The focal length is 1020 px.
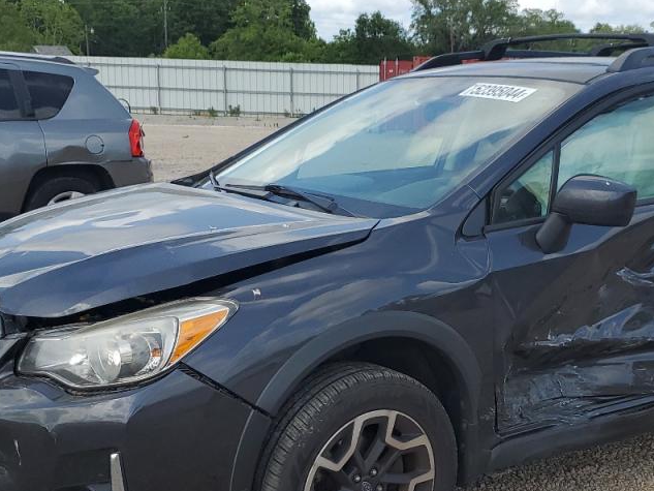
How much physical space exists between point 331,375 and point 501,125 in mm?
1212

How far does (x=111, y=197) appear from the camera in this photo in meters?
3.97

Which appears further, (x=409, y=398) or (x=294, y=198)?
(x=294, y=198)

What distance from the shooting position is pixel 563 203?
330 cm

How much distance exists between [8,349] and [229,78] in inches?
1699

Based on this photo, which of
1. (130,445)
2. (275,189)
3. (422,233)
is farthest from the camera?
(275,189)

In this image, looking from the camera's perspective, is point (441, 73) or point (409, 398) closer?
point (409, 398)

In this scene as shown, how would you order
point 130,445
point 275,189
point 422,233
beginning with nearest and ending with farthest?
point 130,445 < point 422,233 < point 275,189

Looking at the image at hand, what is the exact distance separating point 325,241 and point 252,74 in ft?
141

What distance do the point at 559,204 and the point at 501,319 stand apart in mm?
423

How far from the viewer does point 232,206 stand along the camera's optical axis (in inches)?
142

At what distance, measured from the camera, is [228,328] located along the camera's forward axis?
283cm

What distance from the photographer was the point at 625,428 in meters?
3.70

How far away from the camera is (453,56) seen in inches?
198

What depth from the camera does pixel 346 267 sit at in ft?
10.0

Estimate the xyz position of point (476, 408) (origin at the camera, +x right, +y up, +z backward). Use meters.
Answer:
(0.49, -0.53, -3.28)

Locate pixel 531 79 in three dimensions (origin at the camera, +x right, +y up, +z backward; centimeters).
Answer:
(78, 63, -393)

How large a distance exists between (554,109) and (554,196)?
345 mm

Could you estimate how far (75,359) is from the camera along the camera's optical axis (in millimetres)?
2796

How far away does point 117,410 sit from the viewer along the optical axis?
271 centimetres

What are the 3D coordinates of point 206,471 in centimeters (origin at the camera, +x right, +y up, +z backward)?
(-33, -62, -278)

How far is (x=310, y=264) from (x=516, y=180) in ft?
2.79

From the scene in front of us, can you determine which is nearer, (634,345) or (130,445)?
(130,445)
